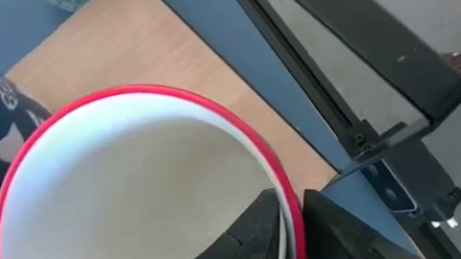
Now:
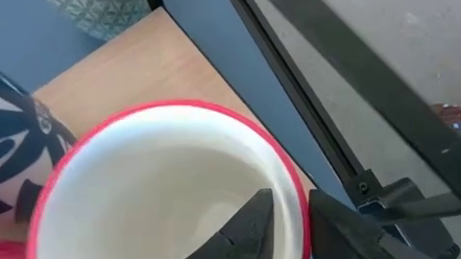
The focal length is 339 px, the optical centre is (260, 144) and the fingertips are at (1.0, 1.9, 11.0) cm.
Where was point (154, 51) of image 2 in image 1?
[124, 16]
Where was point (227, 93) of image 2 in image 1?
[205, 51]
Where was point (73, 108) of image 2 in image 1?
[47, 83]
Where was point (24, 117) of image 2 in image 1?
out of view
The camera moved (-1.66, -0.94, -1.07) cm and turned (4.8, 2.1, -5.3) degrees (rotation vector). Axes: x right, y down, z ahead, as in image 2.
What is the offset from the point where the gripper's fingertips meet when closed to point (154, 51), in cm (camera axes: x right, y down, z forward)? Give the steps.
Match in image 1: (124, 16)
Lens distortion: small
Corrected for the turn = (124, 16) rotated by (-4.8, -2.1, 5.3) degrees = (125, 34)
Parallax in x = 125 − 154 = -29 px
Pixels from centre = 125 − 260 = -135 px
Depth = (focal length × move right − pixels from centre × move ahead) ÷ parallax = (339 × (-1.66) − (-135) × (-1.07)) ÷ (-29) = (-562.74 − 144.45) ÷ (-29) = -707.19 ÷ (-29) = 24.4 cm
Right of the camera = (x − centre x) × depth ÷ focal length = (154 − 260) × 24.4 ÷ 339 = -7.6 cm
Down from the camera = (y − centre y) × depth ÷ focal length = (51 − 144) × 24.4 ÷ 339 = -6.7 cm
Offset = (right, down, depth) − fingertips = (-7.6, -6.7, 24.4) − (1.0, 1.9, 11.0) = (-8.6, -8.6, 13.4) cm
Between the fingers? no
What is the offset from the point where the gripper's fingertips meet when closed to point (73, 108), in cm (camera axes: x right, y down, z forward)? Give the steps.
Match in image 1: (47, 83)
Lens distortion: small
Corrected for the turn = (47, 83) rotated by (-4.8, -2.1, 5.3) degrees = (38, 91)
Parallax in x = 38 − 73 = -35 px
Pixels from centre = 38 − 260 = -222 px
Depth = (focal length × move right − pixels from centre × move ahead) ÷ parallax = (339 × (-1.66) − (-222) × (-1.07)) ÷ (-35) = (-562.74 − 237.54) ÷ (-35) = -800.28 ÷ (-35) = 22.9 cm
Right of the camera ≈ -12.8 cm
Down from the camera ≈ -2.5 cm
Offset = (right, down, depth) − fingertips = (-12.8, -2.5, 22.9) − (1.0, 1.9, 11.0) = (-13.8, -4.4, 11.9) cm
Between the fingers? no
